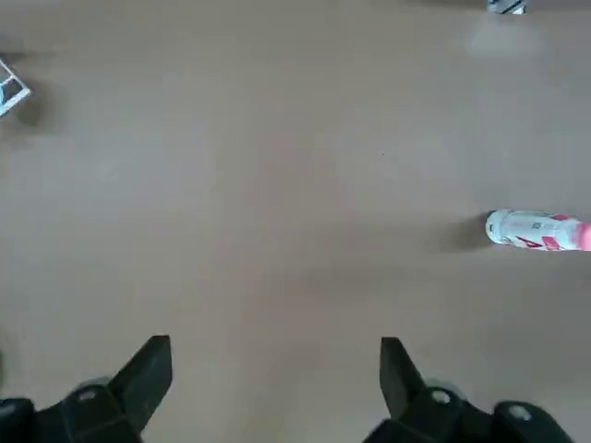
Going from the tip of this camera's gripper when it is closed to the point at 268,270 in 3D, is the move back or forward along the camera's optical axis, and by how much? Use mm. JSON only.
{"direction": "forward", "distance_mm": 493}

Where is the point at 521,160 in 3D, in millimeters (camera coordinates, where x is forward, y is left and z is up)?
(697, -440, 131)

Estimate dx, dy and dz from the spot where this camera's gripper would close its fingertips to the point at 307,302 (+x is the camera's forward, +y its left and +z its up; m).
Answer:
(0.508, -0.027, -0.089)

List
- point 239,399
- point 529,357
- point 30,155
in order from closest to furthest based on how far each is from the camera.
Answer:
1. point 30,155
2. point 239,399
3. point 529,357

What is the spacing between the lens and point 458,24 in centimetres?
65.5

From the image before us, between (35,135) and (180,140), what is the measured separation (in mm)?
230

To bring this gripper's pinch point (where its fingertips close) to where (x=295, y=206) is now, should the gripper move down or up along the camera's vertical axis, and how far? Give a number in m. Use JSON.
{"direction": "up", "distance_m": 0.087}

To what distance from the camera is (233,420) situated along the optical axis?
2.178 feet

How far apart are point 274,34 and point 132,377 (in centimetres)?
63.1

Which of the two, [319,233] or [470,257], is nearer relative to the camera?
[319,233]

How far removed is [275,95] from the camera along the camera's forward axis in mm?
624

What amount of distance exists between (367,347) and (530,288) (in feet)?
1.176

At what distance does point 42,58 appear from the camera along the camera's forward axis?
0.571 m

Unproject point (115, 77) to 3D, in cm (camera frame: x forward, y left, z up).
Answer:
(58.7, 30.0, 24.6)

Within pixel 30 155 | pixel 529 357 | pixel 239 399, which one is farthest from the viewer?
pixel 529 357

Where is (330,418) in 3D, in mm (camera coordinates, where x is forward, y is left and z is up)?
(690, -64, -372)

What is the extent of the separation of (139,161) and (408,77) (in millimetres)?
499

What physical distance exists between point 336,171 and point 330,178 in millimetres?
18

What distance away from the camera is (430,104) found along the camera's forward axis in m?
0.662

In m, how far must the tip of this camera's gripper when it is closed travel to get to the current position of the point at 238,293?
0.504

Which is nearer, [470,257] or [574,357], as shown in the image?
[470,257]

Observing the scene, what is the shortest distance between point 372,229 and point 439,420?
1.946ft

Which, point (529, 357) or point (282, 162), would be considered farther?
point (529, 357)

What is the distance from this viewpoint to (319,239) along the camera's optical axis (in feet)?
2.156

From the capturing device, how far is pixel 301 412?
2.234ft

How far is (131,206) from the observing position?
1.994 ft

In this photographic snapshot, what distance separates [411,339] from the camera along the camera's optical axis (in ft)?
2.292
